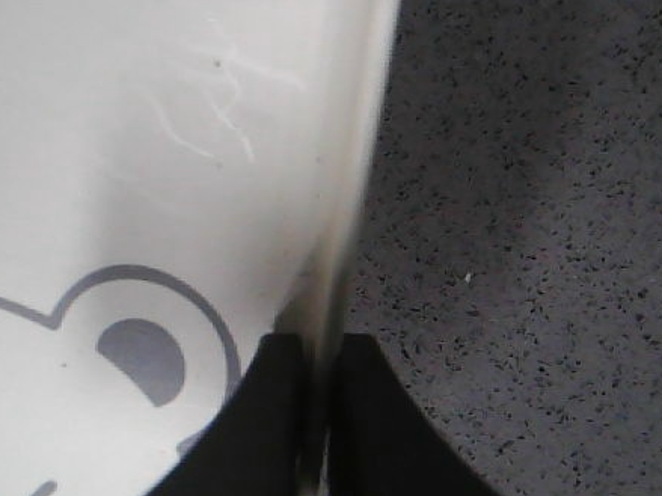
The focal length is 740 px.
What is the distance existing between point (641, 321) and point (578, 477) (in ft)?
0.202

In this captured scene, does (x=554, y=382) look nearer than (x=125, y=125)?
No

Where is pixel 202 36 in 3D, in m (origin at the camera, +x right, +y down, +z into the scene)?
(-0.021, -0.035, 0.120)

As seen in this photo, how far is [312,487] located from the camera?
0.374ft

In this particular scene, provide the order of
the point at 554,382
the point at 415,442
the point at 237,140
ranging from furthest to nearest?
the point at 554,382
the point at 237,140
the point at 415,442

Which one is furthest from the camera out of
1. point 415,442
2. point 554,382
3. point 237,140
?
point 554,382

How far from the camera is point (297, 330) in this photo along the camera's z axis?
0.131 metres

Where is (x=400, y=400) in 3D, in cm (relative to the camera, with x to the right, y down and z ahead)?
(0.9, 1.9, 9.6)

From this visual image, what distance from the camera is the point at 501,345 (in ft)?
0.942

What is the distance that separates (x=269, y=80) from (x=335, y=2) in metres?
0.017

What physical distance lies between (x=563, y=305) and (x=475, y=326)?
0.033 meters

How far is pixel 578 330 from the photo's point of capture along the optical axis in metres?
0.284

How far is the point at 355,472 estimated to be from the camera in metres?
0.084

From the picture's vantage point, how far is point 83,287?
13.8 cm

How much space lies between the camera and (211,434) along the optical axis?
8.6 cm

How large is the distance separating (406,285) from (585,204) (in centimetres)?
7.5

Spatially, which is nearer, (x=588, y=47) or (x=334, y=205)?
(x=334, y=205)

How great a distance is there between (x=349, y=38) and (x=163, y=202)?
4.3 cm

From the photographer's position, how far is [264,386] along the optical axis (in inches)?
3.84

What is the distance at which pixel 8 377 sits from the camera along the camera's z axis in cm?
14.4

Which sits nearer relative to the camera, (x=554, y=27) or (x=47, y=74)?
(x=47, y=74)

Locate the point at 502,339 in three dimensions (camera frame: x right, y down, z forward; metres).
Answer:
(0.065, 0.035, 0.287)

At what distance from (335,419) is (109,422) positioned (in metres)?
0.060
